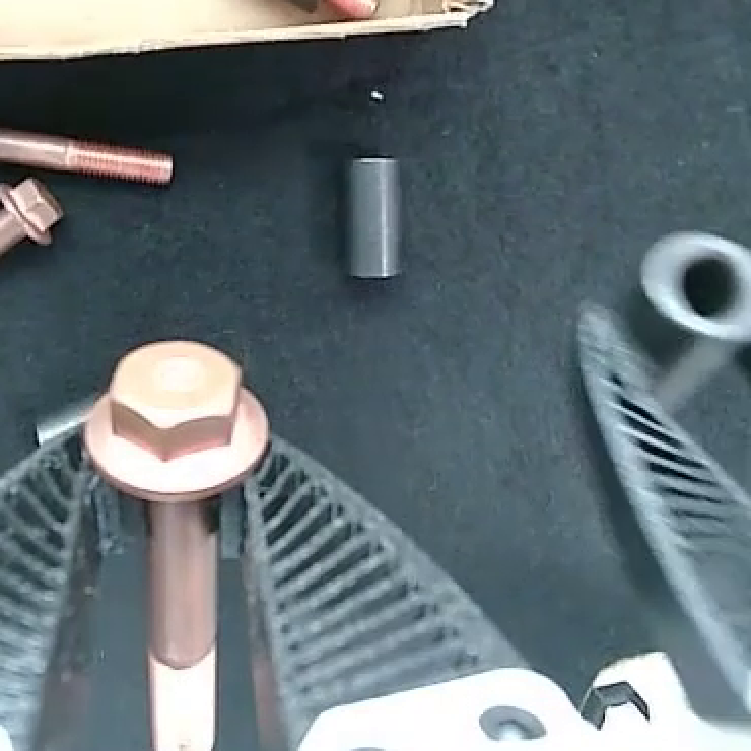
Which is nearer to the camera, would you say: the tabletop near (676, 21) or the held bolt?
the held bolt

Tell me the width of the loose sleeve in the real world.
0.015 m

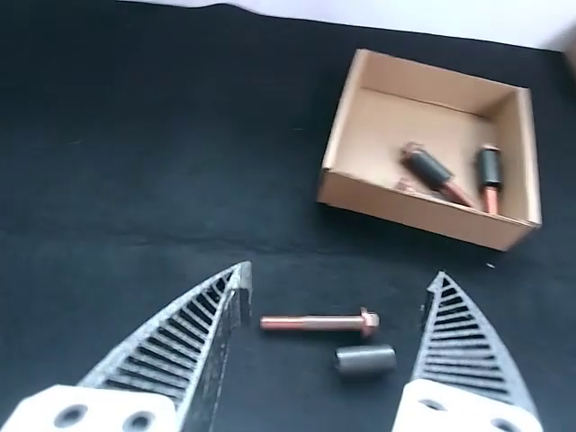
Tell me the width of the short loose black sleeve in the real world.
0.016 m

